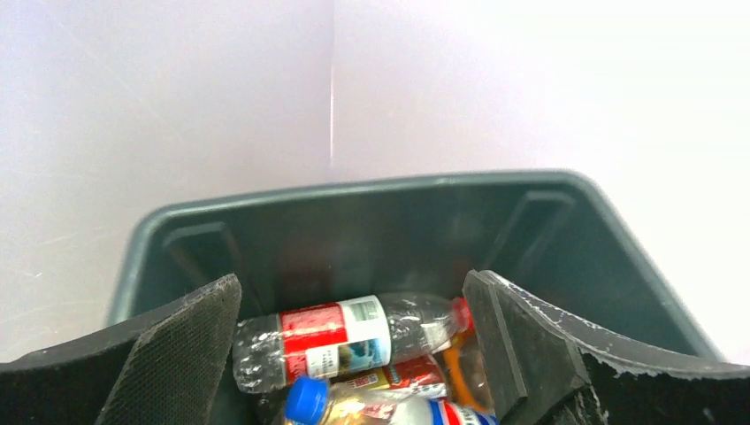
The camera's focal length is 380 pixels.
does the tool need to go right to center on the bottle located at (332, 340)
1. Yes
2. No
2.
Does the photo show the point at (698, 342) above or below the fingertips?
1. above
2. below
2.
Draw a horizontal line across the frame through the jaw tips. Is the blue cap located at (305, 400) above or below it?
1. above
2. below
2.
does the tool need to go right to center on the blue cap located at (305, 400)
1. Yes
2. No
2.
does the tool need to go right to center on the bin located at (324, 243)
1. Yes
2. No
2.
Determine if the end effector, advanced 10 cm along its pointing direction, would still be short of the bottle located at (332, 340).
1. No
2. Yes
1.
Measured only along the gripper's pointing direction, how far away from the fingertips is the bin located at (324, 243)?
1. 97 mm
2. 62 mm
1.
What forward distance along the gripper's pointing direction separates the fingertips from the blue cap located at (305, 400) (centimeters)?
1.1 cm.
